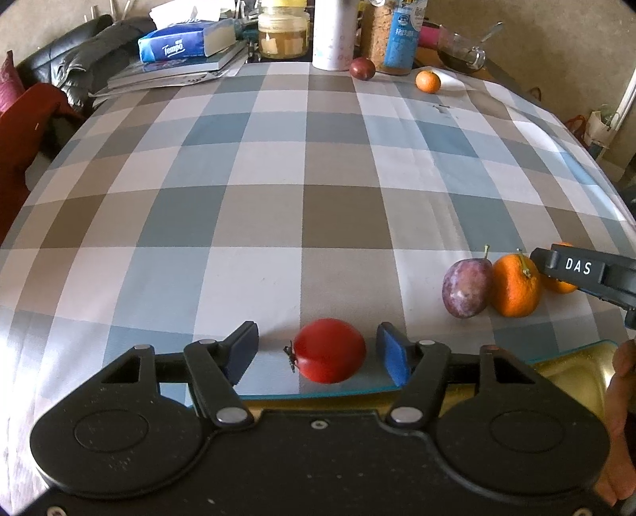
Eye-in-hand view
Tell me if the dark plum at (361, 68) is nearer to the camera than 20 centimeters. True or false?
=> false
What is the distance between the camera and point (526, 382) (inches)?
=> ~2.6 inches
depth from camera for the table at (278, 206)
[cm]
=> ~21.8 centimeters
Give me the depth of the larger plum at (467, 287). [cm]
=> ~15.5 centimeters
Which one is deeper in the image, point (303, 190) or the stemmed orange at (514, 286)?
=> point (303, 190)
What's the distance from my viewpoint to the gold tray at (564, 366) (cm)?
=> ~14.3 centimeters
